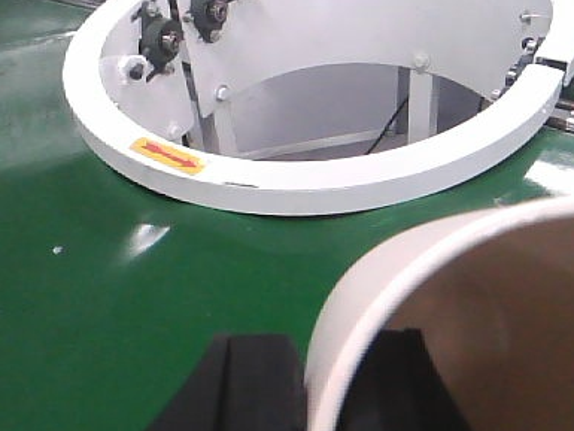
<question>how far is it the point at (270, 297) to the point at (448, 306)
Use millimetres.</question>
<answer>about 421 mm</answer>
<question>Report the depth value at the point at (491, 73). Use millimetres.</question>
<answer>about 1032 mm</answer>
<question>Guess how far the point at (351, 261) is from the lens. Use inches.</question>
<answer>about 24.7 in</answer>
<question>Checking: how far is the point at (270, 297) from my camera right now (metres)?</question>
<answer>about 0.606 m</answer>
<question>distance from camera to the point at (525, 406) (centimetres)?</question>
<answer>about 17.8 cm</answer>
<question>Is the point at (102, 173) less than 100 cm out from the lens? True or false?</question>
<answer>true</answer>
